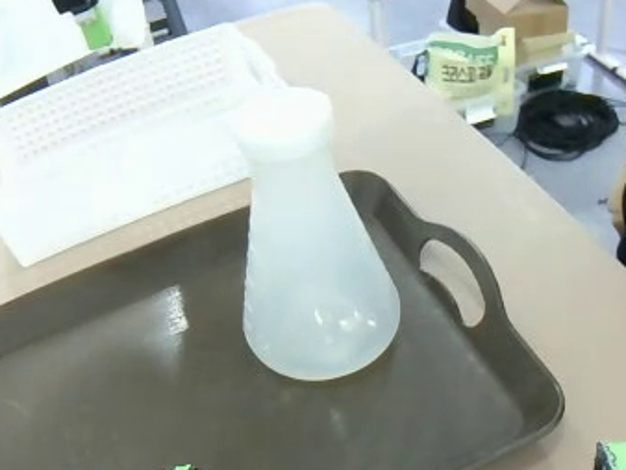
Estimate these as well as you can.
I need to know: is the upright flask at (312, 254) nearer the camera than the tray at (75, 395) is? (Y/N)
Y
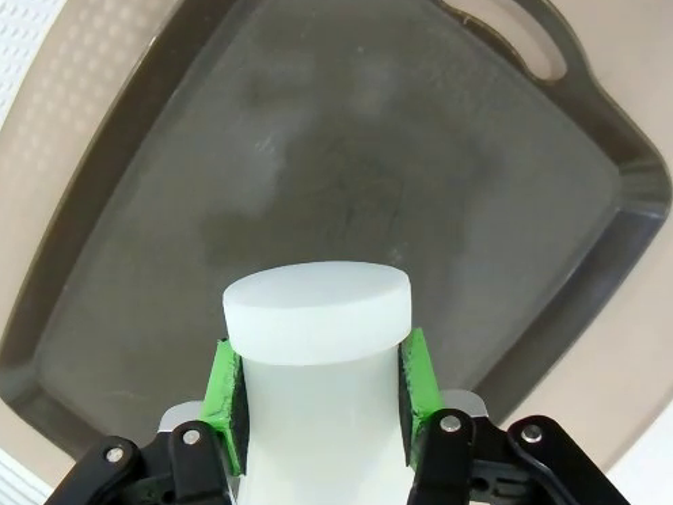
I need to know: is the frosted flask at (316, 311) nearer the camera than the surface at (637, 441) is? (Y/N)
Y
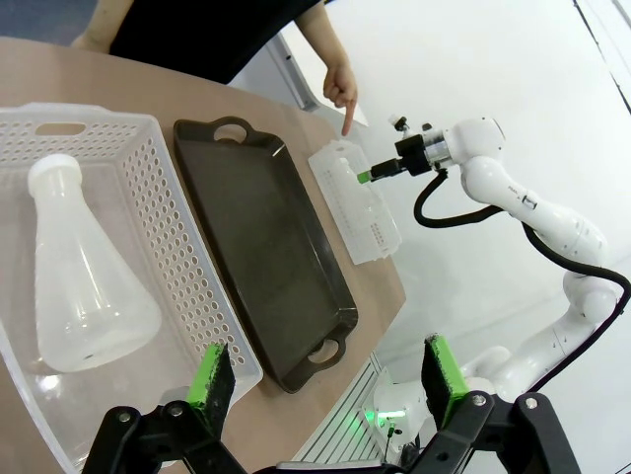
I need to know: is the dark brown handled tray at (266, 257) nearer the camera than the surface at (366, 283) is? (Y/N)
Y
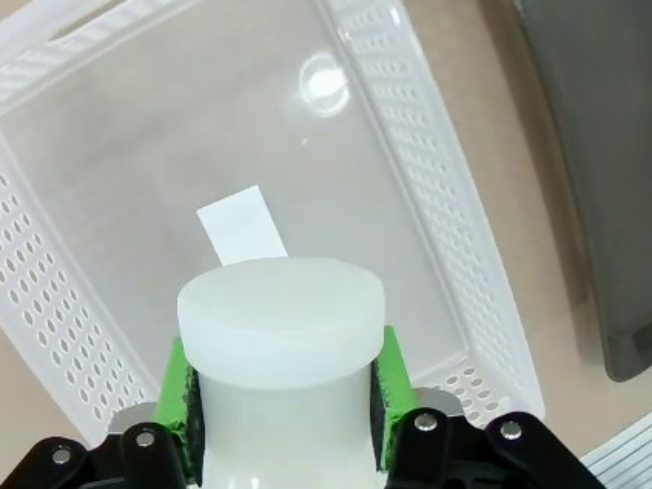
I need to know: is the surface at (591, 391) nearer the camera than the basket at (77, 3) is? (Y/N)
N
